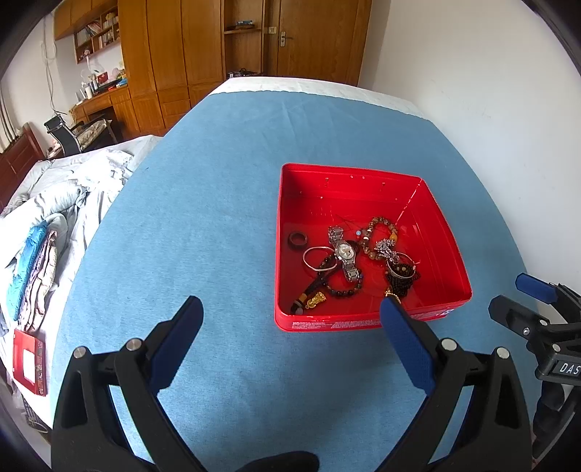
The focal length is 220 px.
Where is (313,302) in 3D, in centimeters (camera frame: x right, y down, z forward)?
(2.8, 8.0, 26.7)

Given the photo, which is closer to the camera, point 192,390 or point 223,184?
point 192,390

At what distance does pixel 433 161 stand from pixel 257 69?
6.674 ft

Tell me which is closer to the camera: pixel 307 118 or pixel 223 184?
pixel 223 184

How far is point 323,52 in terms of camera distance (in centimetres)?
176.5

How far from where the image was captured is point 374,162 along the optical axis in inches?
18.40

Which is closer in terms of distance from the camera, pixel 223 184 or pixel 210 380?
pixel 210 380

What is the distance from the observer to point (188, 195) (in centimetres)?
37.0

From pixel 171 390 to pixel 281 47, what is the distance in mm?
2710

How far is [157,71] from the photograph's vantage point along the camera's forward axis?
4.537 feet

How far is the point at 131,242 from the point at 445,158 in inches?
32.78

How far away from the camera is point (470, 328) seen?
243 mm

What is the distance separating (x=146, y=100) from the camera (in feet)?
5.284

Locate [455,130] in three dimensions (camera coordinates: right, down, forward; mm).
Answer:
(681, -447, 658)

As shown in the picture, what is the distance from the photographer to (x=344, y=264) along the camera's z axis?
0.941ft

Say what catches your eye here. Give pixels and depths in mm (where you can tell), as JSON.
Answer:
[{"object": "red tray", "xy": [370, 323], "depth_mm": 227}, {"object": "blue cloth", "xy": [203, 225], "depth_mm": 331}, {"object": "watch", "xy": [345, 252], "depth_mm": 295}, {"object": "brown ring", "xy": [298, 240]}]

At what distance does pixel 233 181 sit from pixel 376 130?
18.31 inches

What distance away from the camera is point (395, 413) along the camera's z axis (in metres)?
0.182
